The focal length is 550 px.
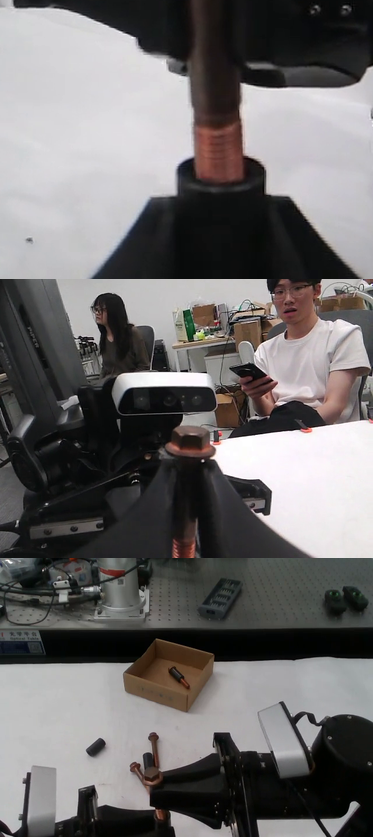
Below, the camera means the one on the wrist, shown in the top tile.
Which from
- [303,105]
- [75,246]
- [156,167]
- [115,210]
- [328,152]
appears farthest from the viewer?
[303,105]

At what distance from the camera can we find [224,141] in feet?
0.328

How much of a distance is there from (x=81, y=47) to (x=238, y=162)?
73.4cm

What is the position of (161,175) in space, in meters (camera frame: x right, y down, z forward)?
(-0.022, 0.031, 0.490)

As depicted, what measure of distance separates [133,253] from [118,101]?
54.7 cm

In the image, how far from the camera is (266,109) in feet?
2.276

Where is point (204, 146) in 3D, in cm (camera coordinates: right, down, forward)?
(0.3, 0.1, 10.1)

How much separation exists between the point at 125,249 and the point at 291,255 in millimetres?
27

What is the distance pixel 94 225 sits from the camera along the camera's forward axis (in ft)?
1.334

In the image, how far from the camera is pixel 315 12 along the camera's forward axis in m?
0.122

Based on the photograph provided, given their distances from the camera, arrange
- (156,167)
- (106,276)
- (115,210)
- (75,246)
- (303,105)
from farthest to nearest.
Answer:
(303,105) > (156,167) > (115,210) > (75,246) > (106,276)

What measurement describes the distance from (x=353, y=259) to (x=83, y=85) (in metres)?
0.378

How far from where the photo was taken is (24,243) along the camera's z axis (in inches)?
14.79

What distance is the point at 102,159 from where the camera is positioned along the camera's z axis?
498mm

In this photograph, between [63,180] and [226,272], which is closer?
[226,272]

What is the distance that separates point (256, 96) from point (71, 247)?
0.412 metres

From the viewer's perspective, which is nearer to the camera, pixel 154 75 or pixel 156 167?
pixel 156 167

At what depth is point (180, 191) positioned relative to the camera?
106 millimetres

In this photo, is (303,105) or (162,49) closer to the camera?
(162,49)

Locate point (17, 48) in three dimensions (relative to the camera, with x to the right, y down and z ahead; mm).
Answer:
(-227, -123, 750)

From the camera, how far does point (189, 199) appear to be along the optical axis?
0.104 metres

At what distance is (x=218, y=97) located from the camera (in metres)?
0.096

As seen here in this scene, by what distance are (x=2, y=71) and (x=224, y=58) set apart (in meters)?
0.615
